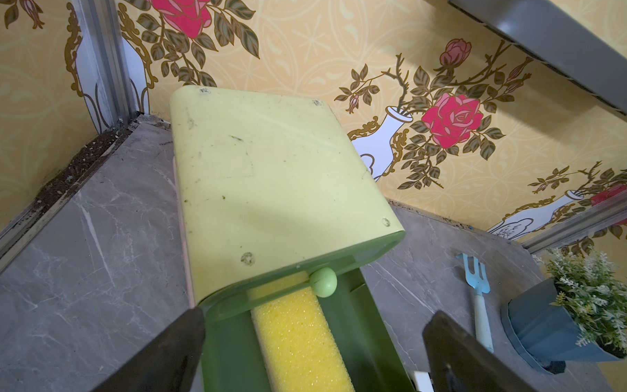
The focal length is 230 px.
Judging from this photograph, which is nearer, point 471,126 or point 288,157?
point 288,157

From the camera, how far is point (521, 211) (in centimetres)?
67.4

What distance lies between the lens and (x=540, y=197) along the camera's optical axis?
2.078 ft

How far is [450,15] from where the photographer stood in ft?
1.189

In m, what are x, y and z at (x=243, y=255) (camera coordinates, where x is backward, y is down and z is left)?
(-0.155, 0.037, 0.047)

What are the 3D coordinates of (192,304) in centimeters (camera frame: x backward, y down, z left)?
(-16.8, 7.3, 8.8)

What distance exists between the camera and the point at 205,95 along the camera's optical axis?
22.4 cm

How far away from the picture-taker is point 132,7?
1.197 feet

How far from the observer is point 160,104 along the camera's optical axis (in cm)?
48.2

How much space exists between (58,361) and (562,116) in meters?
0.866

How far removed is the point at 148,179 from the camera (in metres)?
0.401

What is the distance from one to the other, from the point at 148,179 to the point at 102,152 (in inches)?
5.09

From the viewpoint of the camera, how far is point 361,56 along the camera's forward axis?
1.333ft

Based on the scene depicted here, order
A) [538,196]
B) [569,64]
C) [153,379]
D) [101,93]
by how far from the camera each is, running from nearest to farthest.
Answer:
[153,379]
[569,64]
[101,93]
[538,196]

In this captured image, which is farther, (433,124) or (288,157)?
(433,124)

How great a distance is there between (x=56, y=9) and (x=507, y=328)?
93.6 centimetres

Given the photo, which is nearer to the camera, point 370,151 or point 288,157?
point 288,157

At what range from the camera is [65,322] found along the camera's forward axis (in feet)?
0.865

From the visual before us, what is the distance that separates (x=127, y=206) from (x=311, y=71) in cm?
37.8

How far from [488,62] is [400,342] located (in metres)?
0.482

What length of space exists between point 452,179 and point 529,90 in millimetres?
223

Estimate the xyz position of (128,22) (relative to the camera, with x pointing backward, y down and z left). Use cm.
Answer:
(-38.0, -27.4, 31.3)

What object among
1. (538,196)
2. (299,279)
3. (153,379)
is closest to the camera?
(153,379)
